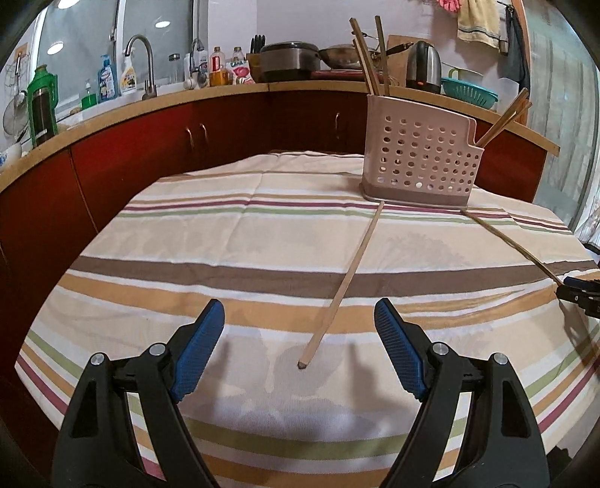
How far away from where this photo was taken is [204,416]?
4.04 inches

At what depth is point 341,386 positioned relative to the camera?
0.403 ft

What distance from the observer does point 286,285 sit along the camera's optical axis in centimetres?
19.1

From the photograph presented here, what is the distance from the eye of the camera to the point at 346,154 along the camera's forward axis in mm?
540

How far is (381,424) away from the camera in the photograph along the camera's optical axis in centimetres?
9.9

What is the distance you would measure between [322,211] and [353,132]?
604 millimetres

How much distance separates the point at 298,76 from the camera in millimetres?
864

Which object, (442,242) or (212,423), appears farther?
(442,242)

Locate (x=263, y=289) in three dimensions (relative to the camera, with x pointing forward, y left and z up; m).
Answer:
(0.188, 0.031, -0.039)

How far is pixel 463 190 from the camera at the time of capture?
286 mm

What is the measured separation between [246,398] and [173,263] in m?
0.155

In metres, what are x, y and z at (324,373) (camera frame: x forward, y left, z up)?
(0.131, -0.015, -0.084)

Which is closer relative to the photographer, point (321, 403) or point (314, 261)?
point (321, 403)

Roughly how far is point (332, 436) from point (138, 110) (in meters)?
0.723

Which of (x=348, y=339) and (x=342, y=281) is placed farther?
(x=342, y=281)

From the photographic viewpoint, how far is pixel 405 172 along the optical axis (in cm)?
27.9

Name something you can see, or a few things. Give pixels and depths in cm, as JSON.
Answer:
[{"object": "pink perforated utensil holder", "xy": [416, 165], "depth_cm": 26.9}, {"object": "table", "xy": [225, 225], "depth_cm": 26.3}, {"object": "red cabinet counter", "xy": [169, 124], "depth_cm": 53.4}]

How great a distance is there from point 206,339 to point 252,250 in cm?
14.2
